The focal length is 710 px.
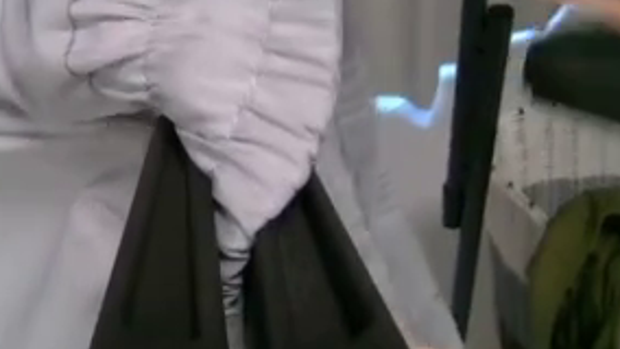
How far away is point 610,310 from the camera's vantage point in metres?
0.80

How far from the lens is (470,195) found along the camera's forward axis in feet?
2.81

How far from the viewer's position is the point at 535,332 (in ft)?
2.82

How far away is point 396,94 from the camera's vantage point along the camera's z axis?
1738mm

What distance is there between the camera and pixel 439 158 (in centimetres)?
163.3

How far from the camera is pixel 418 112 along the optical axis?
69.05 inches

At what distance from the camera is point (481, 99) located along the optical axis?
74.6 cm

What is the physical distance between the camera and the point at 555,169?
43.96 inches
